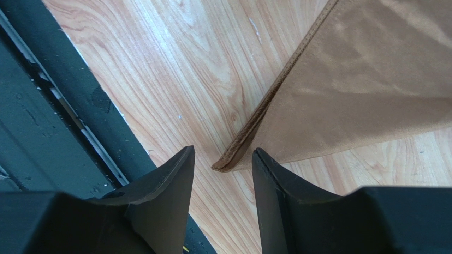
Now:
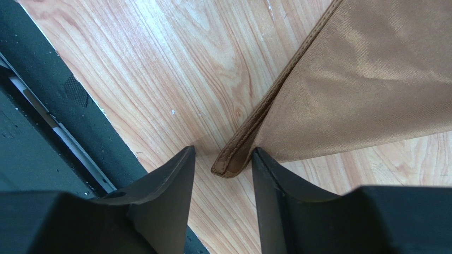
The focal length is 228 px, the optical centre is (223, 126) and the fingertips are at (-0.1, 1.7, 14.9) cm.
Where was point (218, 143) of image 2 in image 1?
[216, 143]
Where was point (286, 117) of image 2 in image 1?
[279, 123]
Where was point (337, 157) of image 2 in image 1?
[318, 157]
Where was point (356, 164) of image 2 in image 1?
[335, 163]
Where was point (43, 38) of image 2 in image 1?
[78, 58]
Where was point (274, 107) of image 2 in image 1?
[268, 115]
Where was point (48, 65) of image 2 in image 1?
[80, 78]
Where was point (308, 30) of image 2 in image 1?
[290, 51]
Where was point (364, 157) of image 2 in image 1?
[342, 157]
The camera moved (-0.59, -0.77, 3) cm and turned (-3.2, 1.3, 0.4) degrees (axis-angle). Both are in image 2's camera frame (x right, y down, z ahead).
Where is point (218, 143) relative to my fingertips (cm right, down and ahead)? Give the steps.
Match in image 1: (216, 143)
Lens distortion: small
Corrected for the turn = (216, 143) rotated by (3.2, -1.3, -0.4) degrees = (211, 130)
Disparity in y = 130 - 143 = -13 px
Pixels from centre = 130 - 126 = 4 px
Depth = (focal length * move down - pixels from centre * move ahead) / disparity = (228 * (-0.77) - 4 * 3) / (-13) = (-175.56 - 12) / (-13) = -187.56 / (-13) = 14.4 cm
Right of the camera = (x - centre x) * depth / focal length = (218 - 223) * 14.4 / 228 = -0.3 cm
Down from the camera = (y - centre y) * depth / focal length = (143 - 126) * 14.4 / 228 = 1.1 cm
Offset = (right, down, depth) - fingertips = (-0.3, 1.1, 14.4) - (-0.1, 1.7, 14.9) = (-0.2, -0.6, -0.5) cm
Between the fingers? yes
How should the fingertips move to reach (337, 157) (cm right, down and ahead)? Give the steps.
Match in image 1: (318, 157)
Lens distortion: small
Corrected for the turn = (318, 157) rotated by (3.2, -1.3, -0.4) degrees = (312, 143)
Disparity in x = 312 - 337 = -25 px
Pixels from centre = 312 - 223 = 89 px
Depth = (focal length * move right - pixels from centre * move ahead) / disparity = (228 * (-0.59) - 89 * 3) / (-25) = (-134.52 - 267) / (-25) = -401.52 / (-25) = 16.1 cm
Right of the camera = (x - centre x) * depth / focal length = (337 - 223) * 16.1 / 228 = 8.1 cm
Down from the camera = (y - centre y) * depth / focal length = (157 - 126) * 16.1 / 228 = 2.2 cm
Offset = (right, down, depth) - fingertips = (8.1, 2.2, 16.1) - (-0.1, 1.7, 14.9) = (8.2, 0.5, 1.2) cm
Between the fingers? no
